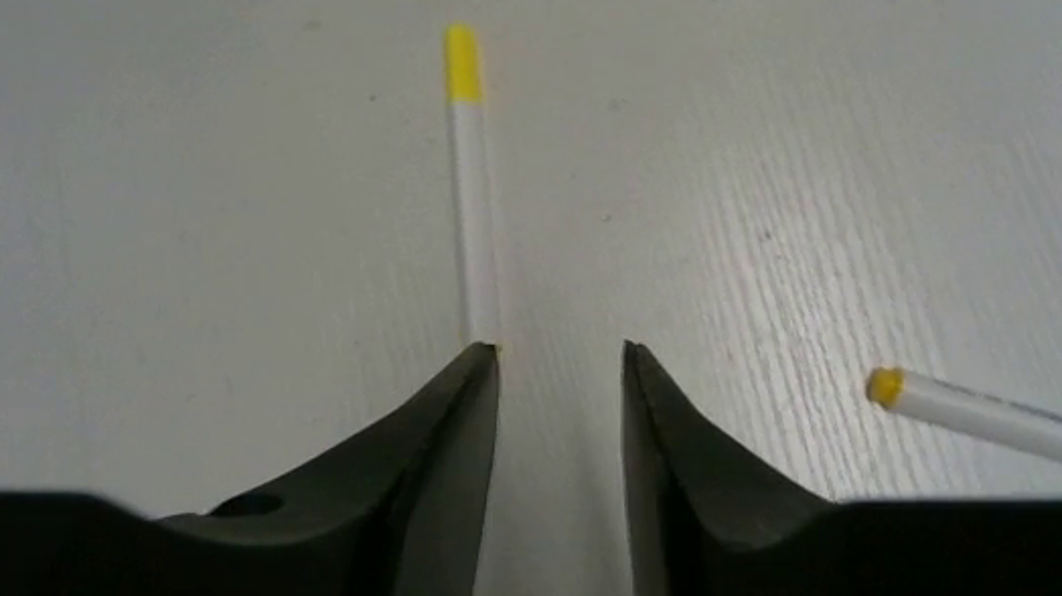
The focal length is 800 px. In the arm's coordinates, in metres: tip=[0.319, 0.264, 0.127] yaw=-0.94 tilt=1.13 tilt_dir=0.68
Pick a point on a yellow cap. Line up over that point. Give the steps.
Yellow cap: pixel (459, 45)
Spot straight below the gripper: (606, 409)
Offset right in the image: about -0.053 m
Offset up in the image: about 0.131 m
Image right, in the arm's axes = (cos(yaw), sin(yaw)) = (cos(-0.94), sin(-0.94)) = (0.590, -0.808)
Image up, in the arm's axes = (-sin(yaw), cos(yaw)) = (0.808, 0.590)
Move = offset right * image right + offset up * image up = -0.053 * (0.590, -0.808) + 0.131 * (0.808, 0.590) = (0.075, 0.120) m
Goal = tip + move = (0.319, 0.264) + (0.075, 0.120) = (0.394, 0.384) m
Distance to move = sqrt(0.075^2 + 0.120^2) = 0.142 m
Already lined up (within 0.02 m)? 0.142 >= 0.02, so no
